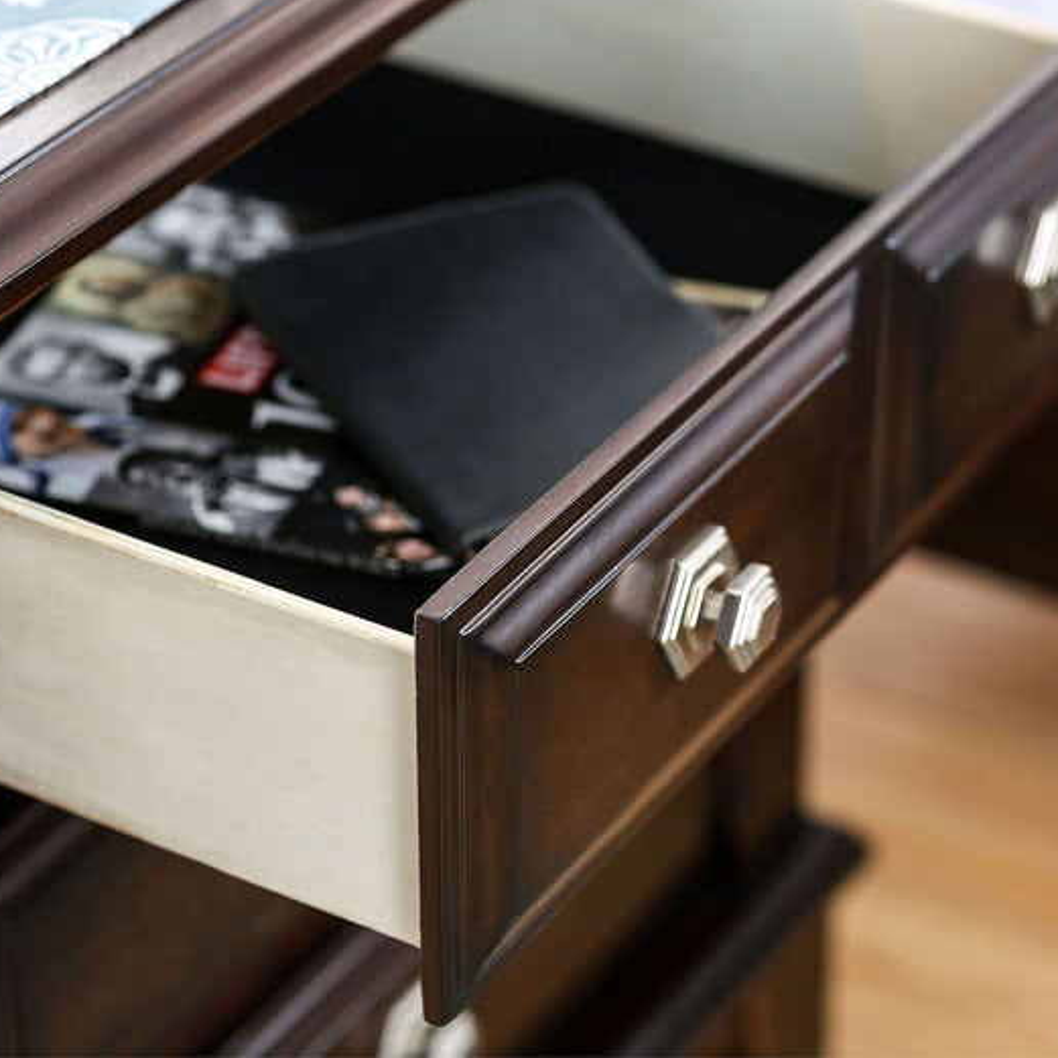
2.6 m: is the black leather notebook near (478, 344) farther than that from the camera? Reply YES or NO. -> NO
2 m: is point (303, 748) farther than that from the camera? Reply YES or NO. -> NO
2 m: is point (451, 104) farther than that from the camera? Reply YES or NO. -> NO
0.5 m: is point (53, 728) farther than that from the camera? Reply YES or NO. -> YES
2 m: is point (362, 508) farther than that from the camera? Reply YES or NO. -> NO
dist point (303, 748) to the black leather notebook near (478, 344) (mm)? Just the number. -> 295
